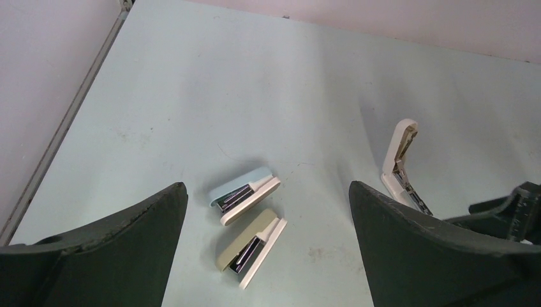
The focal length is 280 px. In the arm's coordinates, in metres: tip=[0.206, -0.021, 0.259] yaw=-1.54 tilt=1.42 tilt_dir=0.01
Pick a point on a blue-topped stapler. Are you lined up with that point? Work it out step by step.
Blue-topped stapler: at (242, 183)
Going straight down, the gripper lands at: (243, 260)
Error right in the image ≈ -0.006 m
Error up in the image ≈ 0.105 m
Image right, in the arm's axes = (cos(yaw), sin(yaw)) = (cos(-1.54), sin(-1.54)) = (0.031, -1.000)
Image up, in the arm's axes = (-sin(yaw), cos(yaw)) = (1.000, 0.031)
Move = error right * image right + error up * image up = -0.006 * (0.031, -1.000) + 0.105 * (1.000, 0.031) = (0.105, 0.009) m
Target = tip + move = (0.206, -0.021) + (0.105, 0.009) = (0.311, -0.012) m
Length of the move = sqrt(0.105^2 + 0.009^2) = 0.105 m
Lined up (within 0.02 m)? 0.105 >= 0.02, so no
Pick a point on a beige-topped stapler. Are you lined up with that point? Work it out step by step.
Beige-topped stapler: at (245, 240)
Going straight down, the gripper lands at: (243, 260)
Error right in the image ≈ 0.002 m
Error up in the image ≈ 0.025 m
Image right, in the arm's axes = (cos(yaw), sin(yaw)) = (cos(-1.54), sin(-1.54)) = (0.031, -1.000)
Image up, in the arm's axes = (-sin(yaw), cos(yaw)) = (1.000, 0.031)
Move = error right * image right + error up * image up = 0.002 * (0.031, -1.000) + 0.025 * (1.000, 0.031) = (0.025, -0.001) m
Target = tip + move = (0.206, -0.021) + (0.025, -0.001) = (0.231, -0.022) m
Length of the move = sqrt(0.025^2 + (-0.001)^2) = 0.025 m
Lined up (within 0.02 m)? 0.025 >= 0.02, so no
